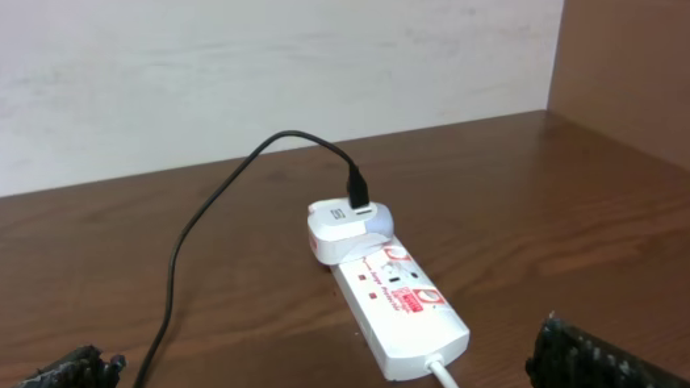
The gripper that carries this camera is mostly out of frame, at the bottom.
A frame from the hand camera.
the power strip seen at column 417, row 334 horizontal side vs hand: right
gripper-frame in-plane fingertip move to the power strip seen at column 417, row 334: right 7.5 centimetres, then down 12.0 centimetres
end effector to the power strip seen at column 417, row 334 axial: 15.6 centimetres
